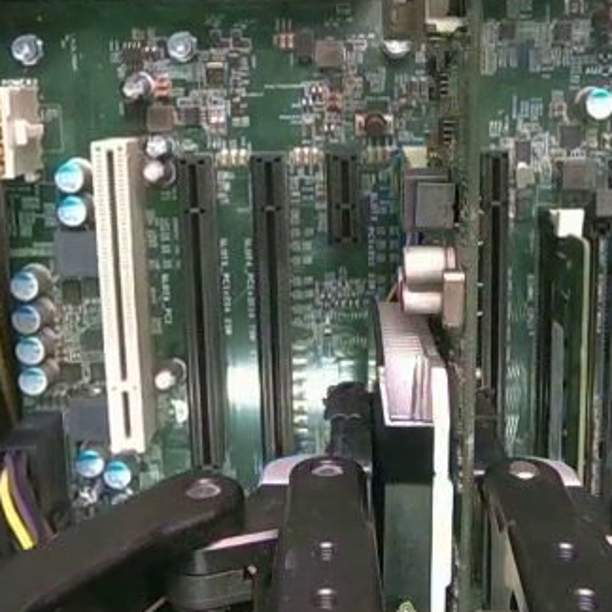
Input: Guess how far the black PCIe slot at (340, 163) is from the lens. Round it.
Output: 20 centimetres
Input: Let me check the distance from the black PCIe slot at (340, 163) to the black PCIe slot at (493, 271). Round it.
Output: 5 centimetres
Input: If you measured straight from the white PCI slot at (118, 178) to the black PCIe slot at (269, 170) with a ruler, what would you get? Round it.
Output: 4 centimetres
